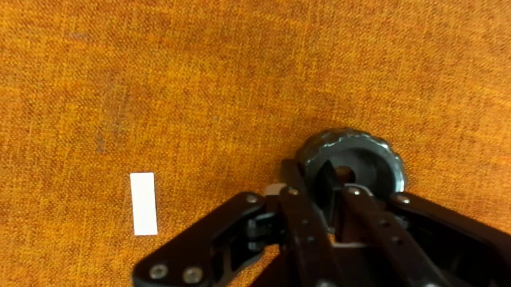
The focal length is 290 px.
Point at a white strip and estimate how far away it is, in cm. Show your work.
Location: (142, 179)
Opposite edges: (141, 173), (145, 235)
Size in pixels = √((145 - 141)² + (235 - 173)²) = 62 px
Physical size ≈ 3.8 cm
Depth = focal length · physical size / size in pixels = 290 · 3.8 / 62 = 17.8 cm
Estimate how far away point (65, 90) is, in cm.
16.9
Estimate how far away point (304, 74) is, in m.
0.180
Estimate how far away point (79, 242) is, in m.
0.177
